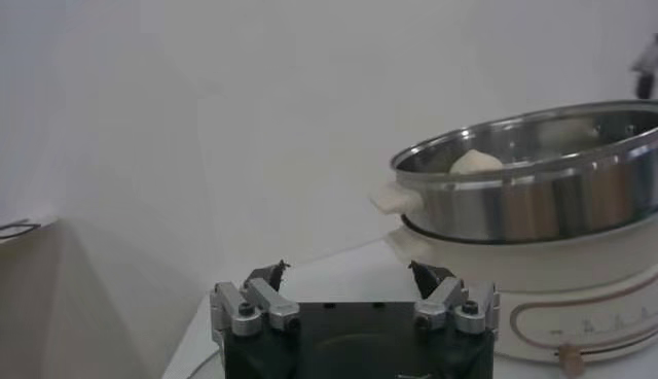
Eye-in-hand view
**How far from the camera would you say the surface at (330, 255) is?**
About 756 mm.

**how far behind the surface at (427, 180), depth-wise, is the surface at (534, 106)?**
About 397 mm.

**Which is farther out, the surface at (546, 58) or the surface at (638, 177)?**
The surface at (546, 58).

**Need depth of the surface at (320, 273) from the camera.**
About 692 mm.

**Find the depth of the surface at (86, 121).**
About 637 mm.

**Not the pixel distance, the real one: how far is the surface at (534, 106) from the surface at (86, 121)?**
About 907 mm.

